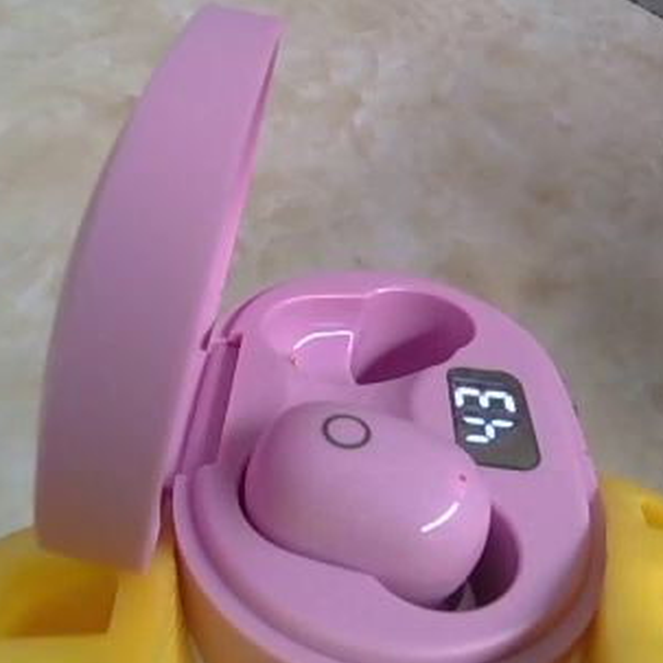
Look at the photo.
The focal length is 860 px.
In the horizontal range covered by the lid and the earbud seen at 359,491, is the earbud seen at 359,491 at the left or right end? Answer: right
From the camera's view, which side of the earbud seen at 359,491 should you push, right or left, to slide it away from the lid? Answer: left
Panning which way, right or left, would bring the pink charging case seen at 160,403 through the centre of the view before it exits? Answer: left
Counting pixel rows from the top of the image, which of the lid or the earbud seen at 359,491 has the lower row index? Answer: the lid
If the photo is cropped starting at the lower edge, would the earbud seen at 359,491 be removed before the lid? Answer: yes
